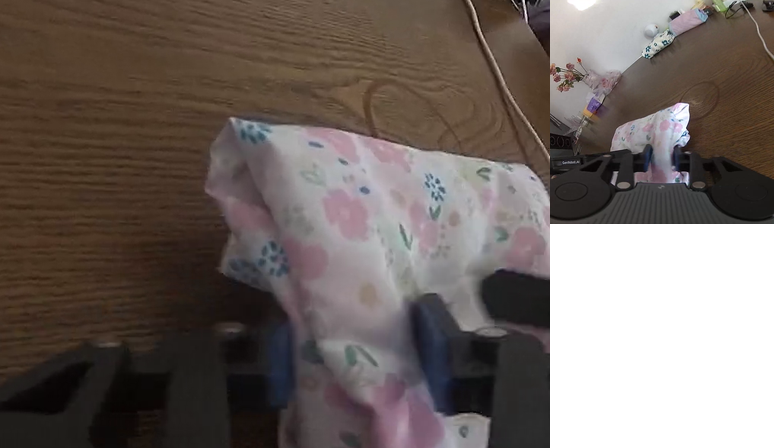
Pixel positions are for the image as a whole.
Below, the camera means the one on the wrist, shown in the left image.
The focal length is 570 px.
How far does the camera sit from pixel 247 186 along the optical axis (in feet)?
0.450

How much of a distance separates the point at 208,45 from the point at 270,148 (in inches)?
4.11

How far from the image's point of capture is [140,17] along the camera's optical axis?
0.665 feet

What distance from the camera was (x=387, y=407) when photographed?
0.120 metres

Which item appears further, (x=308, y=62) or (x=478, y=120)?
(x=478, y=120)

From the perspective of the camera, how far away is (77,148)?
16.2cm

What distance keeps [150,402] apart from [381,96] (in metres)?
0.220

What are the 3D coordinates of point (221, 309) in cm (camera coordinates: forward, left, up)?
(16.7, 1.6, -2.5)

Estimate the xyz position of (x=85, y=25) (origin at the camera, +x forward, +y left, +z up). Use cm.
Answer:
(18.5, 6.9, 6.8)

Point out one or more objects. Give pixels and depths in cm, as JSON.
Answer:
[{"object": "dark wooden table", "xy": [18, 1], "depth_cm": 17.0}]

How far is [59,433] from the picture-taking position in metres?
0.070

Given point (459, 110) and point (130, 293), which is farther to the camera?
point (459, 110)

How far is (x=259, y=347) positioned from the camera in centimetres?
10.8

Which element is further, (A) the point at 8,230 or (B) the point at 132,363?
(A) the point at 8,230

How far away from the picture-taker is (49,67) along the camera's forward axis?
0.551 feet

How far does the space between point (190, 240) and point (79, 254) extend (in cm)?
3.7

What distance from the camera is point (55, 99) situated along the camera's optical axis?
164mm

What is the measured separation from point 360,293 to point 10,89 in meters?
0.118
